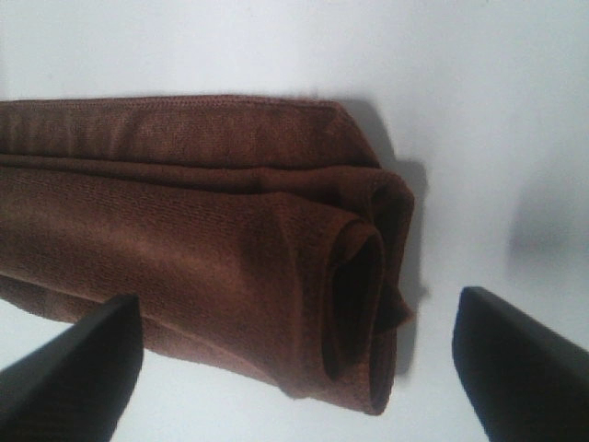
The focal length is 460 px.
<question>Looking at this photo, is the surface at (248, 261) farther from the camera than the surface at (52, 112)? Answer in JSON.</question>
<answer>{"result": false}</answer>
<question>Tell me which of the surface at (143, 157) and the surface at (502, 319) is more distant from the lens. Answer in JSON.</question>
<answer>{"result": "surface at (143, 157)"}</answer>
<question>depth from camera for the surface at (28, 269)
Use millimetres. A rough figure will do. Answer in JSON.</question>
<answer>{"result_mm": 199}</answer>
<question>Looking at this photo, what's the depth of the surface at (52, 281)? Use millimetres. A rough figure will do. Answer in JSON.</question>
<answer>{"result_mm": 194}</answer>
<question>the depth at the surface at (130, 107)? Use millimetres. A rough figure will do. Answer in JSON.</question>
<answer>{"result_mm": 213}</answer>
